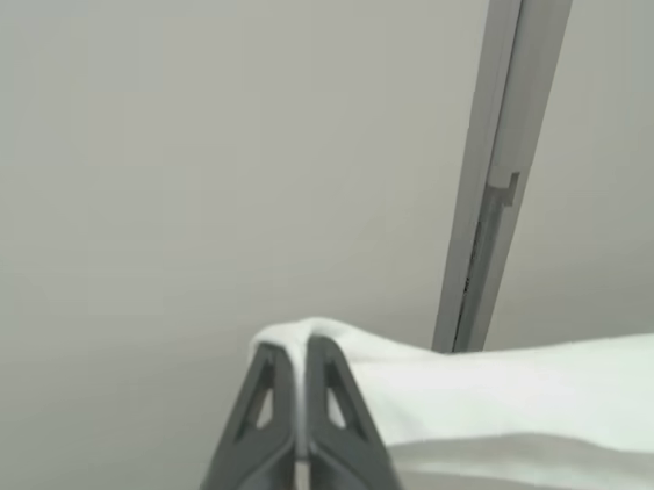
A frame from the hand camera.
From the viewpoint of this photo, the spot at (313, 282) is 22.4 inches away.
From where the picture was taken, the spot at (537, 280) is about 23.0 inches away.
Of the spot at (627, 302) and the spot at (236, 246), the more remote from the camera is the spot at (627, 302).
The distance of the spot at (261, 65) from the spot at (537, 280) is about 13.5 inches.
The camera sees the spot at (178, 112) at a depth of 17.7 inches.
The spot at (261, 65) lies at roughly 17.8 inches from the camera.
